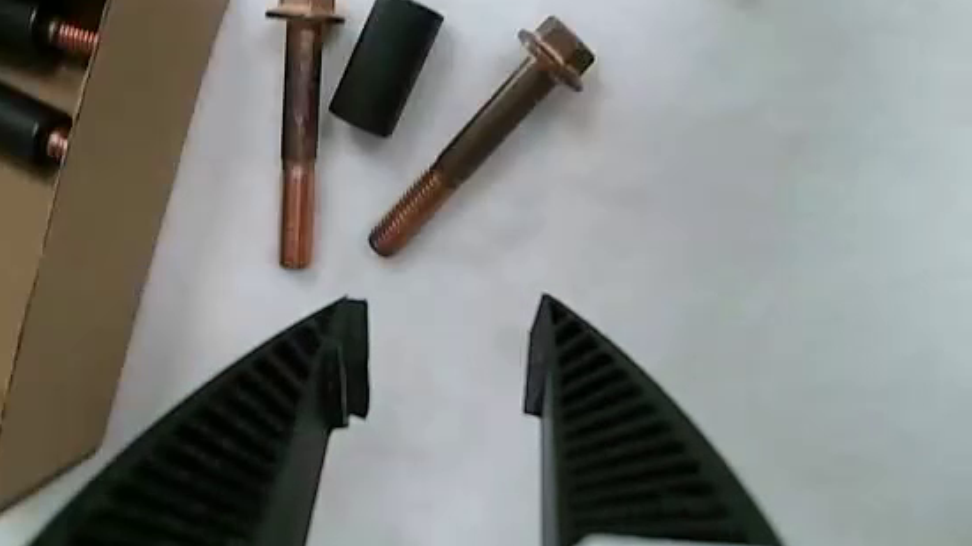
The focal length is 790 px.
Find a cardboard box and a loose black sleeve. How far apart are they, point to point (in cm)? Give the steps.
Cardboard box: pixel (108, 232), depth ≈ 21.8 cm
Loose black sleeve: pixel (386, 60), depth ≈ 20.9 cm
Offset across the image ≈ 8.8 cm
Depth offset = 21.8 - 20.9 = 0.9 cm
Distance = √(offset across the image² + depth offset²) = √(8.8² + 0.9²) = 8.8 cm
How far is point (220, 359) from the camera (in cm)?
24.3
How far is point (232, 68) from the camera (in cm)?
23.7
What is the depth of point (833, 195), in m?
0.19
